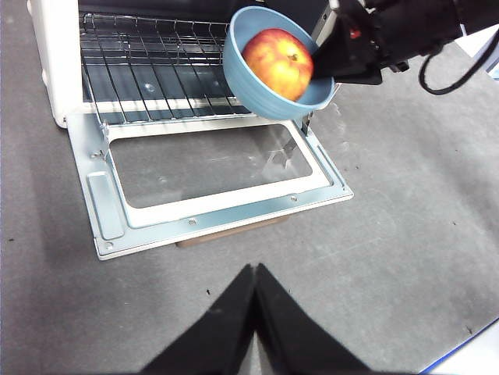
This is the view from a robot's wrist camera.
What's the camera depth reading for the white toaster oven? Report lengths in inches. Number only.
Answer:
16.9
